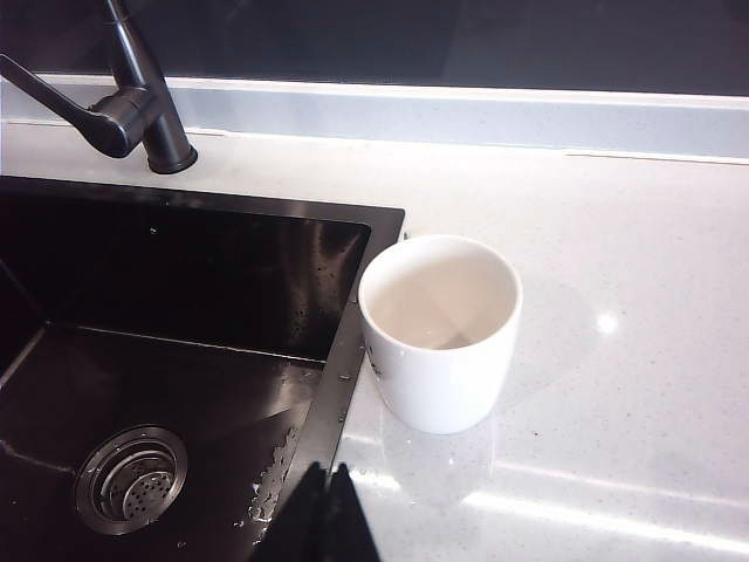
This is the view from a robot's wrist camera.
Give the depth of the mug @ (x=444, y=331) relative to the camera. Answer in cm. 36
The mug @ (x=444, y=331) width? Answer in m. 0.08
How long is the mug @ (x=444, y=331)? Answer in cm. 12
